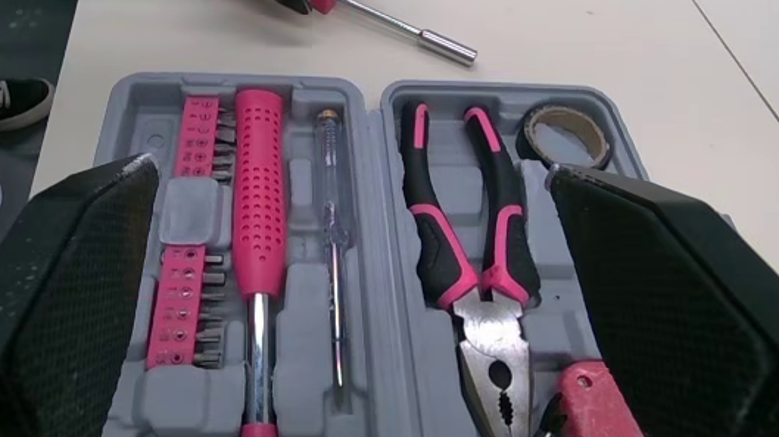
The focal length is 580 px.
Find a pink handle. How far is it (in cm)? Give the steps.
Location: (258, 177)
Edges: (234, 194), (283, 194)
Span in the image = 283 - 234 = 49 px
Physical span ≈ 2.1 cm
Distance = focal length × physical span / span in the image = 580 × 2.1 / 49 = 24.9 cm
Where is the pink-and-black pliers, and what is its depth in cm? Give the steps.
Location: (486, 302)
Edges: (422, 289), (535, 266)
Span in the image = √((535 - 422)² + (289 - 266)²) = 115 px
Physical span ≈ 4.7 cm
Distance = focal length × physical span / span in the image = 580 × 4.7 / 115 = 23.7 cm
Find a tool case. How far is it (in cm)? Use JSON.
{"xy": [405, 427], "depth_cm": 19.4}
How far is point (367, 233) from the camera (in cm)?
23.5
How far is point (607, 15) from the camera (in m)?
0.355
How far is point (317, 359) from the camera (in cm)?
20.7
